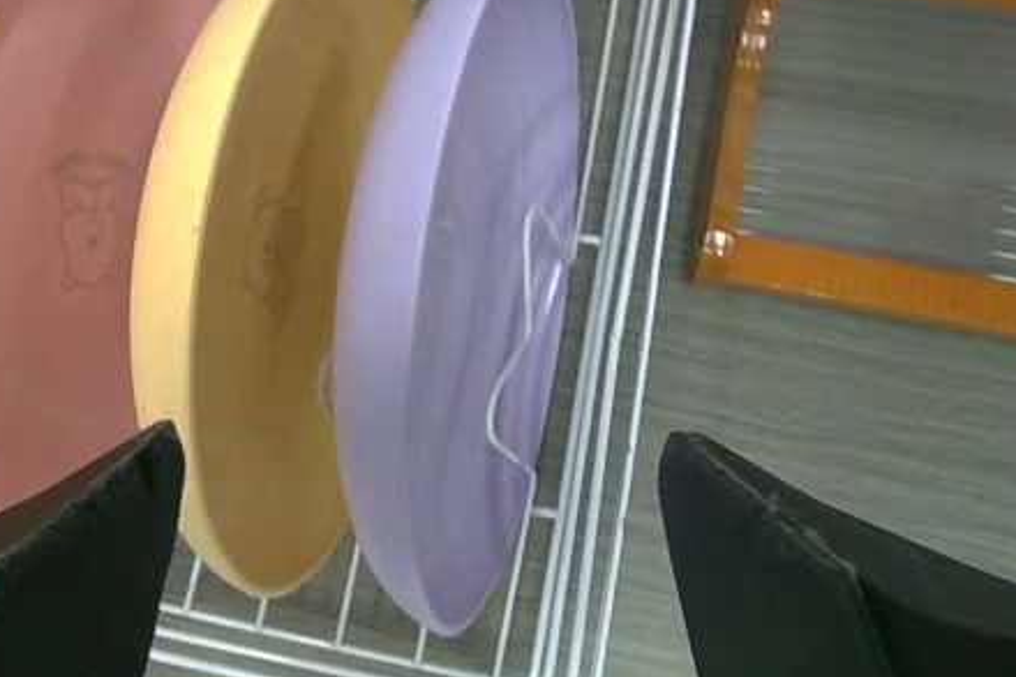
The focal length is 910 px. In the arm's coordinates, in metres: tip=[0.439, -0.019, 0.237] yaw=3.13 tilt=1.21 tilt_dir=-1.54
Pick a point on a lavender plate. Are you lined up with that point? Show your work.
Lavender plate: pixel (414, 495)
Going straight down, the gripper lands at: (476, 535)
Gap right in the image ≈ -0.009 m
Gap up in the image ≈ 0.000 m
Image right, in the arm's axes = (cos(yaw), sin(yaw)) = (cos(3.13), sin(3.13)) = (-1.000, 0.012)
Image up, in the arm's axes = (-sin(yaw), cos(yaw)) = (-0.012, -1.000)
Move = gap right · image right + gap up · image up = -0.009 · (-1.000, 0.012) + 0.000 · (-0.012, -1.000) = (0.009, 0.000) m
Target = tip + move = (0.439, -0.019) + (0.009, 0.000) = (0.448, -0.019) m
Length of the move = √(0.009² + 0.000²) = 0.009 m
Lined up (within 0.02 m)? 0.009 < 0.02, so yes
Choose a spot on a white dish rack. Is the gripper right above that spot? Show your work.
White dish rack: pixel (322, 666)
Going straight down, the gripper lands at: (476, 535)
Gap right in the image ≈ -0.066 m
Gap up in the image ≈ -0.039 m
Image right, in the arm's axes = (cos(yaw), sin(yaw)) = (cos(3.13), sin(3.13)) = (-1.000, 0.012)
Image up, in the arm's axes = (-sin(yaw), cos(yaw)) = (-0.012, -1.000)
Move = gap right · image right + gap up · image up = -0.066 · (-1.000, 0.012) + (-0.039) · (-0.012, -1.000) = (0.066, 0.038) m
Target = tip + move = (0.439, -0.019) + (0.066, 0.038) = (0.505, 0.019) m
Length of the move = √(0.066² + 0.038²) = 0.076 m
Lined up (within 0.02 m)? 0.076 ≥ 0.02, so no
